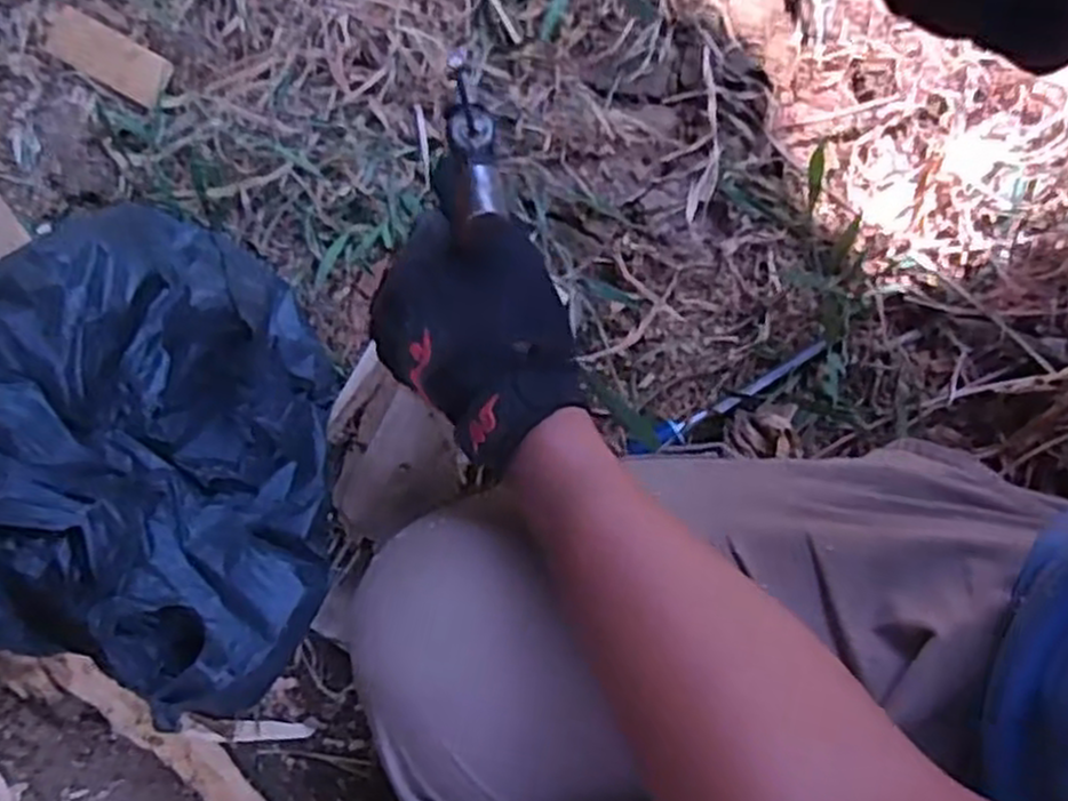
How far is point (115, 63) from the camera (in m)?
0.59
